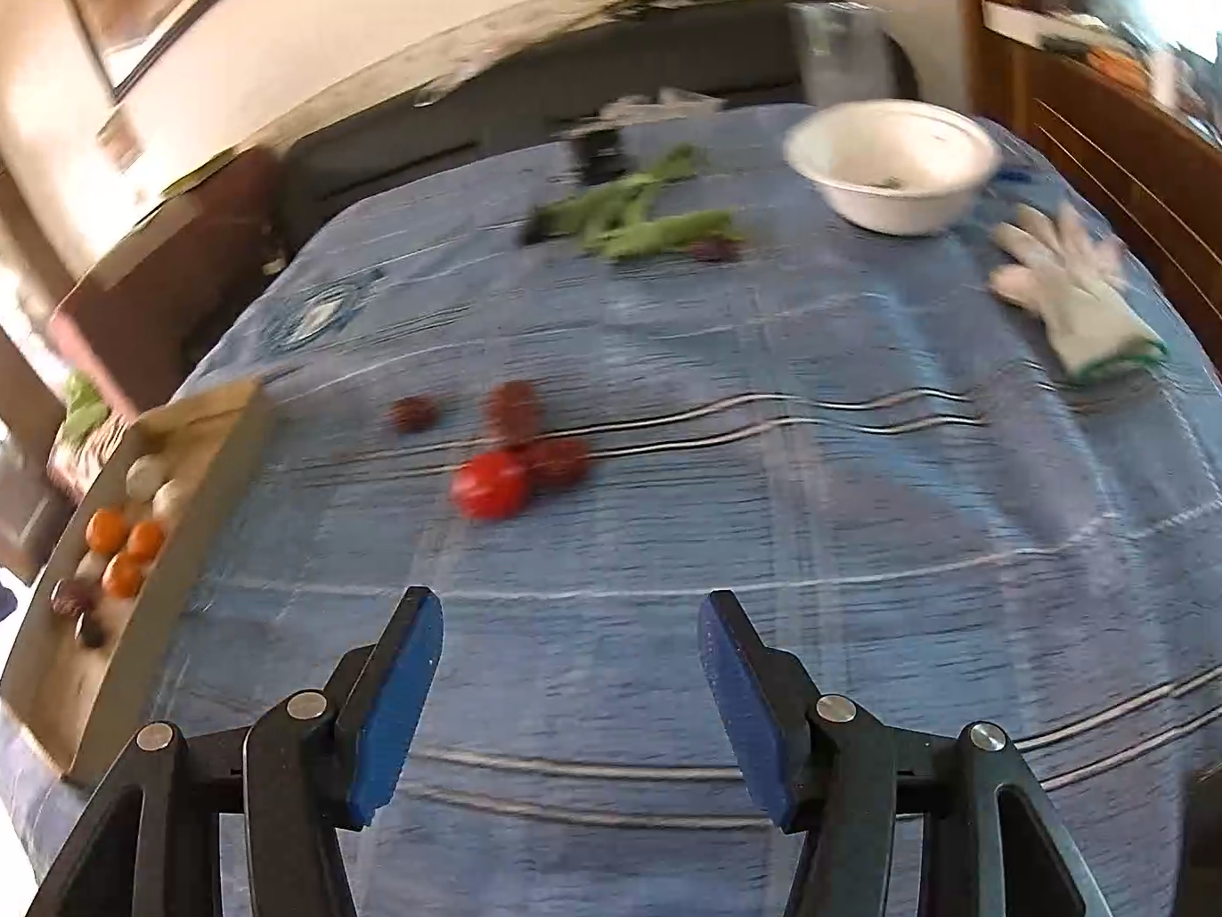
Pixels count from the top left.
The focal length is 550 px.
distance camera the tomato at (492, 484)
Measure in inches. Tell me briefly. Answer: Measured from the camera, the tomato at (492, 484) is 9.0 inches away.
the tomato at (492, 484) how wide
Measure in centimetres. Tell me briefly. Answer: The tomato at (492, 484) is approximately 3.6 centimetres in width.
